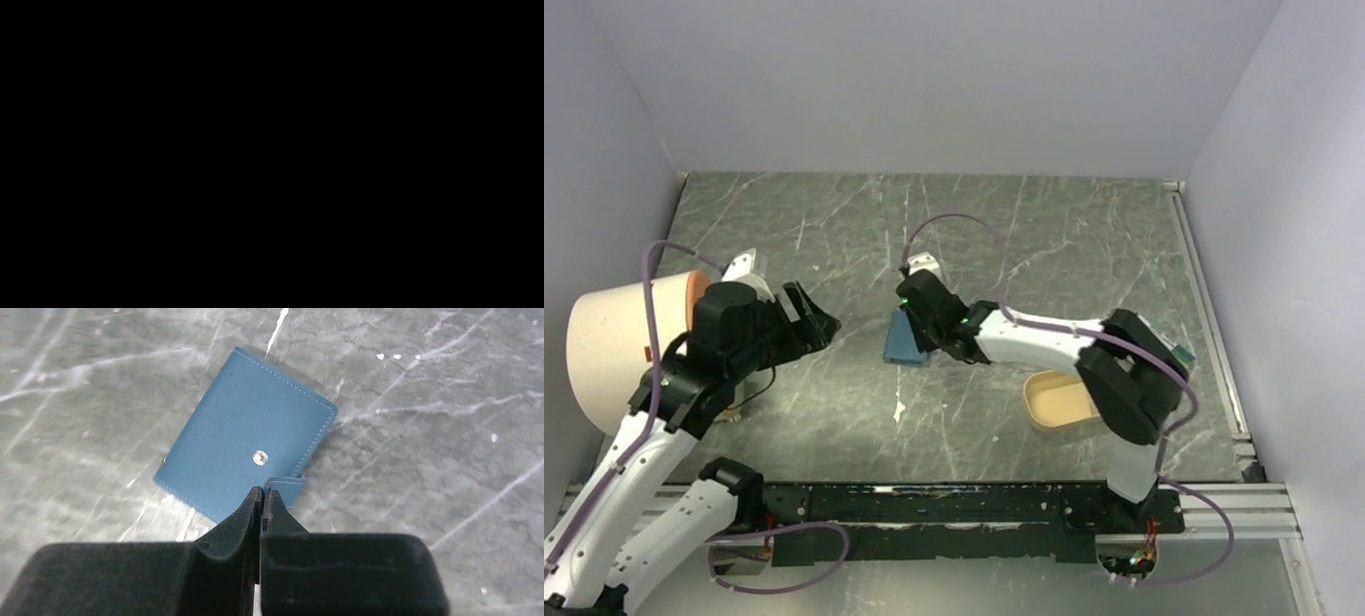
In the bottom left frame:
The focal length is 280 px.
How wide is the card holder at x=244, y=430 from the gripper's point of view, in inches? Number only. 3.4
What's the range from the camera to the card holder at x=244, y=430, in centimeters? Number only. 17.6
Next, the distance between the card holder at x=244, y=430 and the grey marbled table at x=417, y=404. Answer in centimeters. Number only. 11.6
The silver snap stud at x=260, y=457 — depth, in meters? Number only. 0.176
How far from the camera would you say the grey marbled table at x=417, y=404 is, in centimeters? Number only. 18.4
